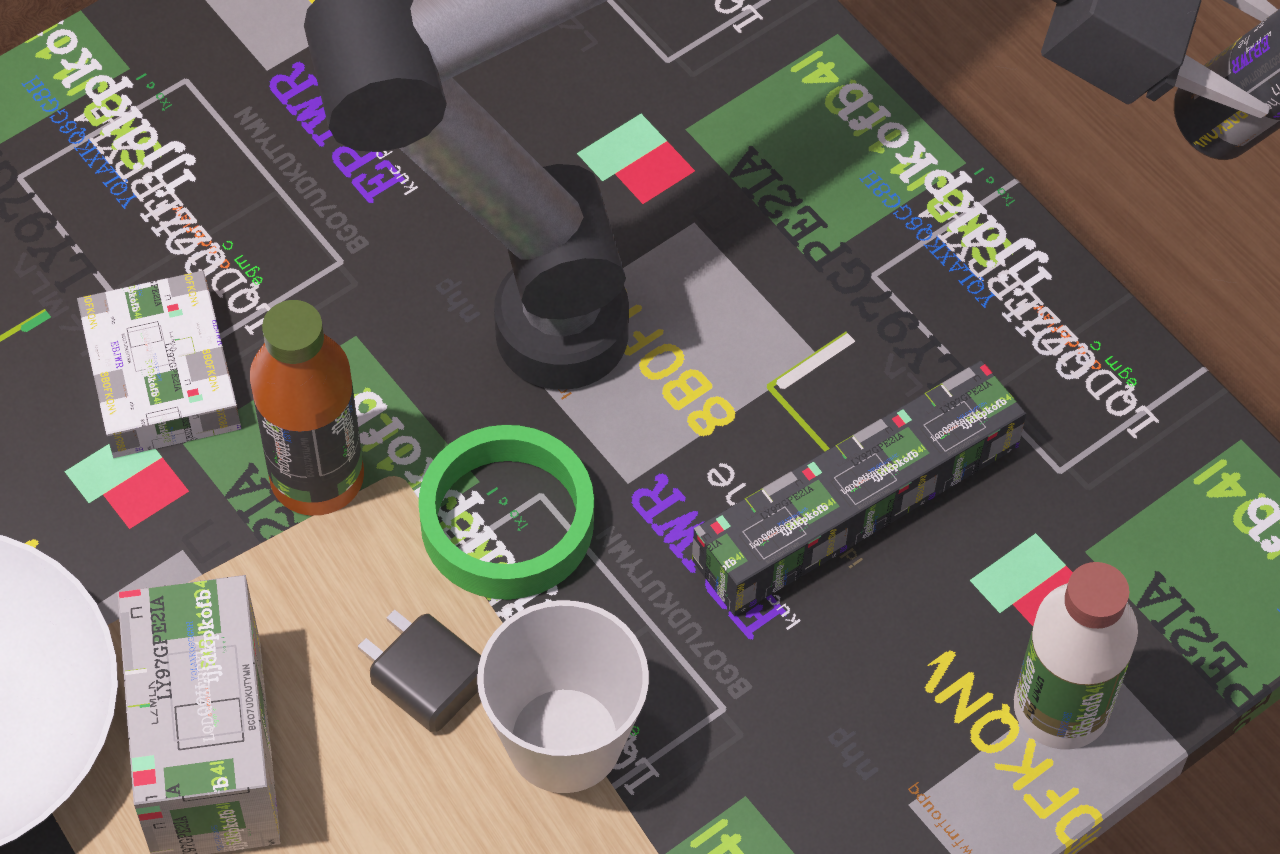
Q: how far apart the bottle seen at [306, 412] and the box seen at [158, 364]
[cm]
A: Somewhere around 15 cm.
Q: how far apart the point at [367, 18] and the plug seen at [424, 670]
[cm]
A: Somewhere around 35 cm.
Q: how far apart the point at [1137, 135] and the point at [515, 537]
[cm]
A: Somewhere around 137 cm.
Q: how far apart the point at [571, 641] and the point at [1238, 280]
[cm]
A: Somewhere around 137 cm.
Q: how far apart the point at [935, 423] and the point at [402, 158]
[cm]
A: Somewhere around 36 cm.
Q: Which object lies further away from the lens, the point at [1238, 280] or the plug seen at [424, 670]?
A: The point at [1238, 280].
